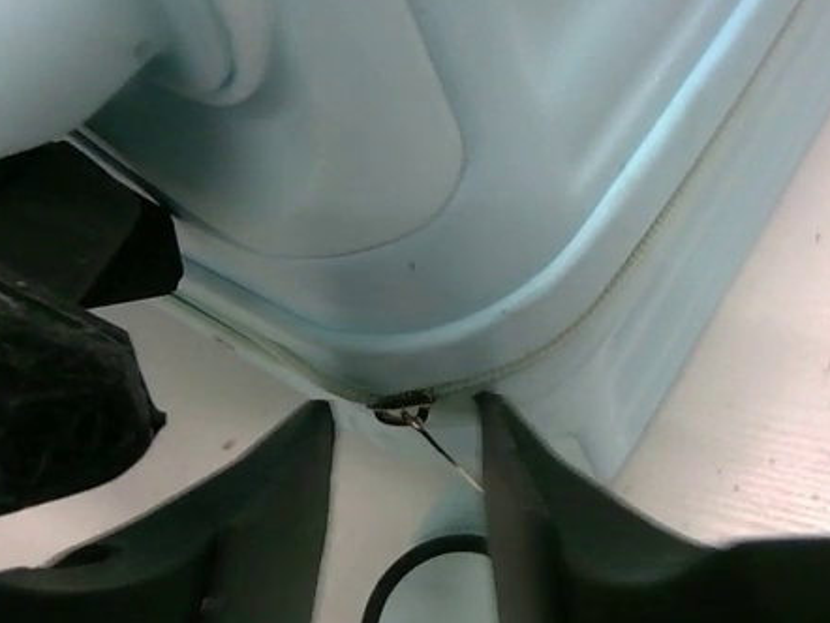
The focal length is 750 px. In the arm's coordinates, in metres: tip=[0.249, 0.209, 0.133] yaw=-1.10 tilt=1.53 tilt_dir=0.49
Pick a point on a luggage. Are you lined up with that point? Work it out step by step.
Luggage: at (543, 85)
Going straight down, the gripper lands at: (407, 412)
Gap right in the image ≈ 0.042 m
Gap up in the image ≈ 0.018 m
Image right, in the arm's axes = (cos(yaw), sin(yaw)) = (cos(-1.10), sin(-1.10)) = (0.454, -0.891)
Image up, in the arm's axes = (-sin(yaw), cos(yaw)) = (0.891, 0.454)
Move = gap right × image right + gap up × image up = 0.042 × (0.454, -0.891) + 0.018 × (0.891, 0.454) = (0.035, -0.029) m
Target = tip + move = (0.249, 0.209) + (0.035, -0.029) = (0.284, 0.180) m
Distance to move = √(0.035² + (-0.029)²) = 0.045 m
Lined up (within 0.02 m)? 0.045 ≥ 0.02, so no
